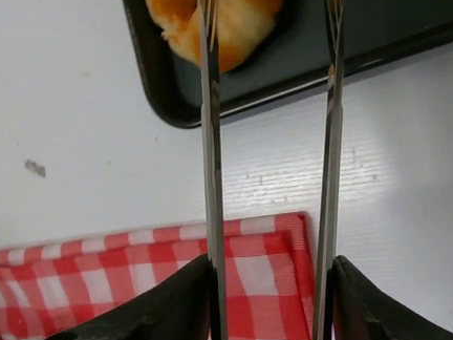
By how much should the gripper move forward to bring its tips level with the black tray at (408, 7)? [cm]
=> 15.4
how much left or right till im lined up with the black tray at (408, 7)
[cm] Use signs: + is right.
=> 7.2
